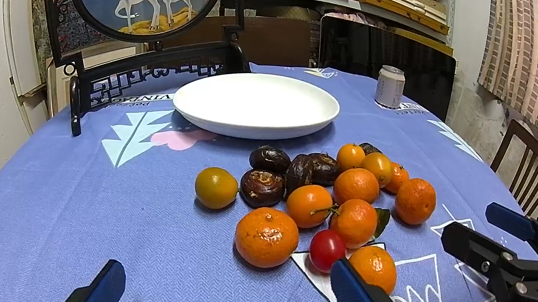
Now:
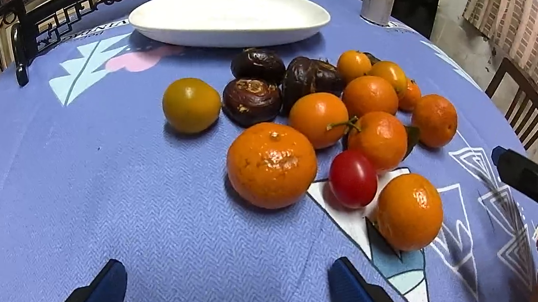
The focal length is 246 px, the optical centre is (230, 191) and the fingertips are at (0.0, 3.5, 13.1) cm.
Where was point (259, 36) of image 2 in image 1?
[276, 132]
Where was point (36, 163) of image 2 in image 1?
[89, 209]
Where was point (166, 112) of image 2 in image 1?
[197, 191]
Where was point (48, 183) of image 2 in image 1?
[98, 226]
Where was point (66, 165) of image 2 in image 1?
[115, 216]
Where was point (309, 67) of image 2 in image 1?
[306, 164]
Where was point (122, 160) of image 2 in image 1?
[160, 221]
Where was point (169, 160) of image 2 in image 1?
[195, 227]
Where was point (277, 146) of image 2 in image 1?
[269, 225]
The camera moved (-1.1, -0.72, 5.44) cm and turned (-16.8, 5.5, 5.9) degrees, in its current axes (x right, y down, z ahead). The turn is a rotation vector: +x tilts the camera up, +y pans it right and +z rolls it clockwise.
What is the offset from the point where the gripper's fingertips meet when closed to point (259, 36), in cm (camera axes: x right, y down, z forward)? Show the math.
Same point in image 1: (276, 132)
Lens distortion: too large to triangulate
Depth: about 18.7 cm
Right of the camera: about 2.6 cm
Down from the camera: about -13.9 cm
From the fingertips = (right, down, depth) - fingertips = (2.6, -13.9, 18.7) - (0.0, 3.5, 13.1) = (2.6, -17.4, 5.6) cm
Between the fingers? no
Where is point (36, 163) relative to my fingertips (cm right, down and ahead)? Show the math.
Same point in image 1: (89, 209)
Lens distortion: too large to triangulate
Depth: about 14.7 cm
Right of the camera: about -15.2 cm
Down from the camera: about -2.2 cm
From the fingertips = (right, down, depth) - fingertips = (-15.2, -2.2, 14.7) - (0.0, 3.5, 13.1) = (-15.2, -5.7, 1.6) cm
Between the fingers? no
